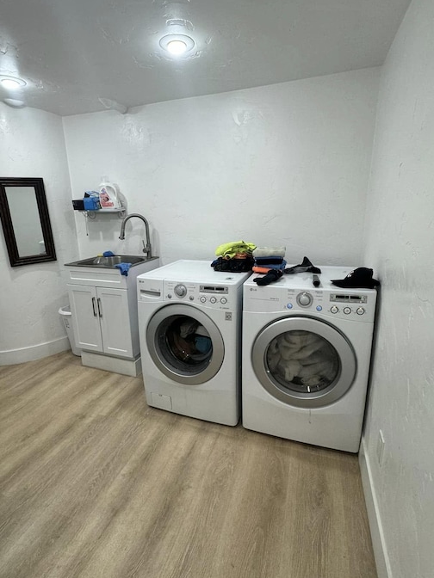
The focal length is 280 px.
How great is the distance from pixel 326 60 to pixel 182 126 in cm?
111

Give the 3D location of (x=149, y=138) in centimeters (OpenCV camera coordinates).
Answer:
(-59, -130, 235)

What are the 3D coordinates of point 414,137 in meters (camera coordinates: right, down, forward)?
(0.72, -0.56, 1.03)

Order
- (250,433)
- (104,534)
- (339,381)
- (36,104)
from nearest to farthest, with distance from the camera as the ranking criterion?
(104,534) → (339,381) → (250,433) → (36,104)

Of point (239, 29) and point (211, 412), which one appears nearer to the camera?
point (239, 29)

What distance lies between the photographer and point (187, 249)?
2.51m

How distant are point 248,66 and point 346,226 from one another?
125 centimetres

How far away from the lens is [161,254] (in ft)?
8.52

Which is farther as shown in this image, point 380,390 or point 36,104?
point 36,104

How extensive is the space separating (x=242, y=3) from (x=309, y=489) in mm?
2228

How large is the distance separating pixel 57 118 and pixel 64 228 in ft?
3.31

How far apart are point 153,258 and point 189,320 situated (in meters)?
0.87

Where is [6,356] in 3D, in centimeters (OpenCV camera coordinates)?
(-194, 61, 253)

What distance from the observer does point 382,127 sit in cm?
160

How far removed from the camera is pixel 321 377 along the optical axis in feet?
5.29

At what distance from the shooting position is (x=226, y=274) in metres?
1.81

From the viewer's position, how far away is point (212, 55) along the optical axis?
5.13ft

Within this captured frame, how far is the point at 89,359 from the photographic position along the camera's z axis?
2517 millimetres

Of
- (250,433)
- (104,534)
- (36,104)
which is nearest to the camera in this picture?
(104,534)

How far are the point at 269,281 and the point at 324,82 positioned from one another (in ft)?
4.80

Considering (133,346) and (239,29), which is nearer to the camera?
(239,29)

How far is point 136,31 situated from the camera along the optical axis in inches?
51.2

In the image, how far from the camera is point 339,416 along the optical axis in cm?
155
